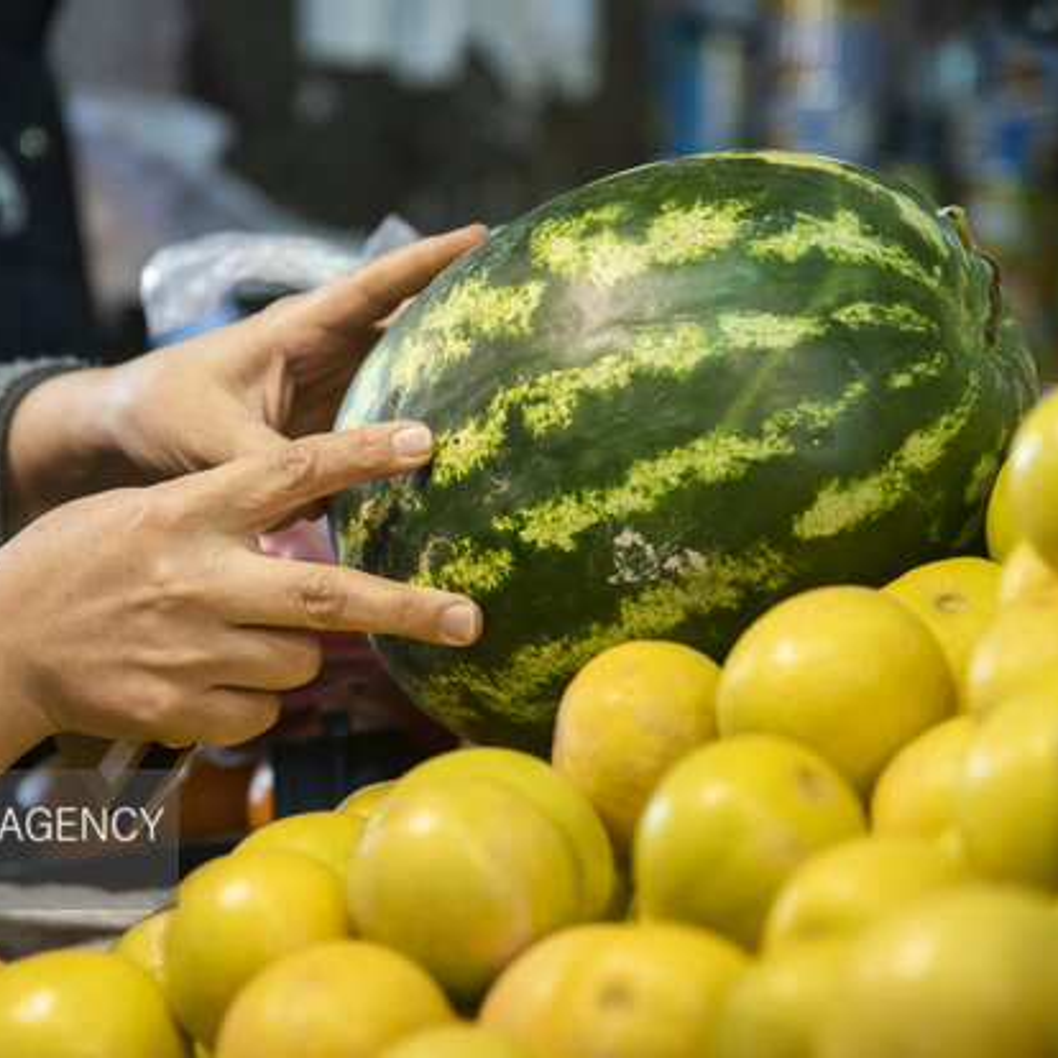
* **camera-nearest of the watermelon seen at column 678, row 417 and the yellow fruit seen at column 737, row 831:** yellow fruit
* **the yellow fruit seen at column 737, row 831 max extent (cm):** 6.6
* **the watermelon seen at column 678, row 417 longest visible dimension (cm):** 26.2
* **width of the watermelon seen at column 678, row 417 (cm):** 16.7
